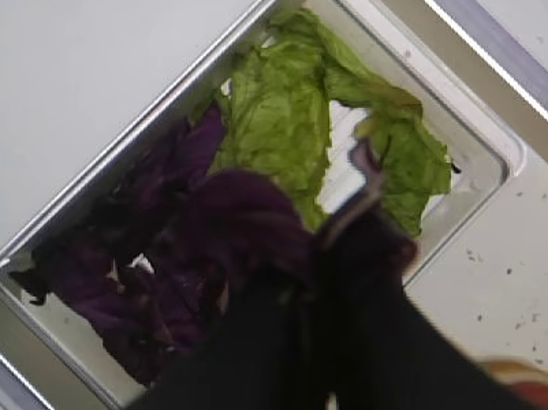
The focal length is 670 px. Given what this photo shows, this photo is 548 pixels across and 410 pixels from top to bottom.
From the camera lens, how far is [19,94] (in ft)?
1.09

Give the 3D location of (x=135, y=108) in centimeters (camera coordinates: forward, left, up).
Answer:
(33.2, 6.8, 4.8)

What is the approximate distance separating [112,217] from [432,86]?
0.17 metres

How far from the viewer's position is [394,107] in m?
0.30

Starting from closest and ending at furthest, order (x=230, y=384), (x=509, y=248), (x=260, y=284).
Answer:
(x=230, y=384), (x=260, y=284), (x=509, y=248)

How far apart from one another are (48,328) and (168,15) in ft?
0.53

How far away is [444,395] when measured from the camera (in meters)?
0.07

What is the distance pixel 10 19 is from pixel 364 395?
1.026 ft

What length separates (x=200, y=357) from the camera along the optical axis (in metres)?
0.08

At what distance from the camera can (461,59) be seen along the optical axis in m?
0.32

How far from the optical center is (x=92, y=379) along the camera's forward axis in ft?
1.10

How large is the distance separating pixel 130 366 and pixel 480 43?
0.748 feet

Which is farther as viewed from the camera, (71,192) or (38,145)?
(38,145)

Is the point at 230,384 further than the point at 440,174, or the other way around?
the point at 440,174

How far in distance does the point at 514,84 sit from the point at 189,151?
15.8 cm

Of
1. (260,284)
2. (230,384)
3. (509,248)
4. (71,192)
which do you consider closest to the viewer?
(230,384)

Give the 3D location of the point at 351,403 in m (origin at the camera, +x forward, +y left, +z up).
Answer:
(0.095, -0.011, -0.027)

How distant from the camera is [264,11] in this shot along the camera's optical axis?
296 millimetres

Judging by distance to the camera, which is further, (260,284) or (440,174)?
(440,174)

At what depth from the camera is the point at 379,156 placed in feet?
1.04

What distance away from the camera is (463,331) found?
33.2 centimetres

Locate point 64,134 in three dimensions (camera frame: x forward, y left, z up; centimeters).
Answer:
(33.4, 10.2, 3.5)

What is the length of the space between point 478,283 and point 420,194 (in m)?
0.06
